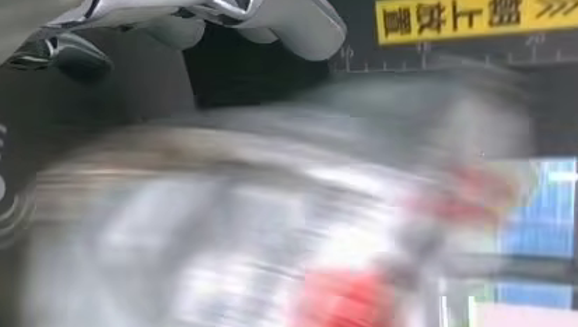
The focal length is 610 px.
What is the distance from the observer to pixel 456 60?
0.29 meters

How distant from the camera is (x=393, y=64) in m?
0.30

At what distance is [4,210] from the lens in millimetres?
225

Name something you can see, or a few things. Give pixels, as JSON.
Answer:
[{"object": "blurred package", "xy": [247, 312]}]

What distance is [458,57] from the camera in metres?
0.29
